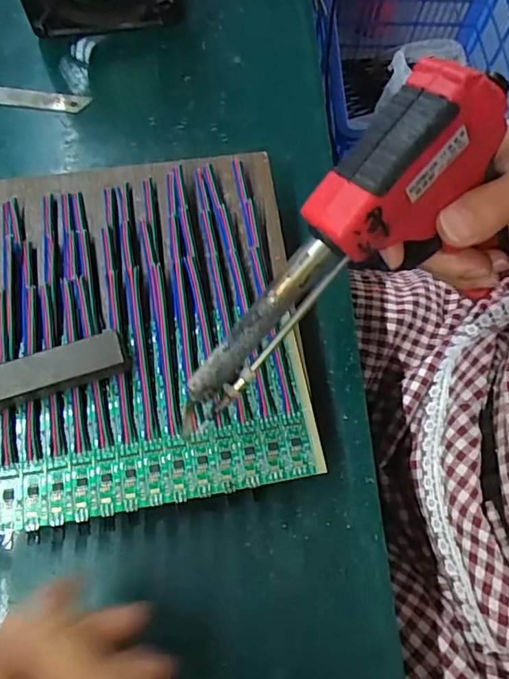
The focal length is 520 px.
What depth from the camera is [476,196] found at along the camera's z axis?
228 mm

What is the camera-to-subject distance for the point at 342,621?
0.862ft

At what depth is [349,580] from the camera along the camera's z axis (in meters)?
0.27

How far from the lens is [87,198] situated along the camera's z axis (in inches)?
12.66

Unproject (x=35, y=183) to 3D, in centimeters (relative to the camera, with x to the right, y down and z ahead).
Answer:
(-14.0, -9.9, 32.8)

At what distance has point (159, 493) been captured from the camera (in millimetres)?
257

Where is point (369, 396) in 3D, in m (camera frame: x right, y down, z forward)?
(0.092, 0.045, 0.424)

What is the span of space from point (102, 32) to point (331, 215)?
34.6 cm

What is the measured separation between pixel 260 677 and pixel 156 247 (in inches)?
8.97

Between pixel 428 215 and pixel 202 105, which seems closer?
pixel 428 215

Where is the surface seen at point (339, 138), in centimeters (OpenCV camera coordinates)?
(13.0, -31.1, 80.6)

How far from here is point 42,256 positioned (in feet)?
0.99

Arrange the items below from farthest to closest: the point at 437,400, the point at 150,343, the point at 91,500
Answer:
the point at 437,400 → the point at 150,343 → the point at 91,500

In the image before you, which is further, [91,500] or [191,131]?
[191,131]

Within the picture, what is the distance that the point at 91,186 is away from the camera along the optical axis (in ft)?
1.07

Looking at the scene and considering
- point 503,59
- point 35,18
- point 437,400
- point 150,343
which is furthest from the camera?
point 503,59

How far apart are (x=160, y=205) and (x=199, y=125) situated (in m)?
0.11

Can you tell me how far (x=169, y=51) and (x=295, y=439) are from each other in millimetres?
344

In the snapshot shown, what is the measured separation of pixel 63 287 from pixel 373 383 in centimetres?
24.7

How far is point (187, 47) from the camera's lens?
0.43m

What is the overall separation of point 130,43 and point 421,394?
37.0 centimetres

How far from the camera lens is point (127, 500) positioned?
0.26 m
